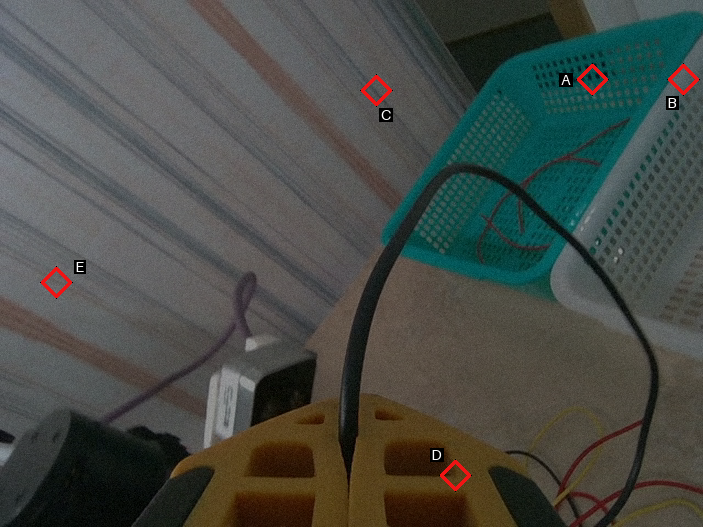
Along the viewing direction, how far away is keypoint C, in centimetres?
Approx. 78.4 cm
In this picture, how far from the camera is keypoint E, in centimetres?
Approx. 62.2 cm
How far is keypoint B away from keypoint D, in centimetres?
Approx. 49.4 cm
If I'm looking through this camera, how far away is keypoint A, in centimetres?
Approx. 56.3 cm
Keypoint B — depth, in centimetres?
Approx. 40.2 cm
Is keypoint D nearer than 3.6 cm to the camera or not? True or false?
False
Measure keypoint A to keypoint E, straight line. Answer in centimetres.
Approx. 79.3 cm
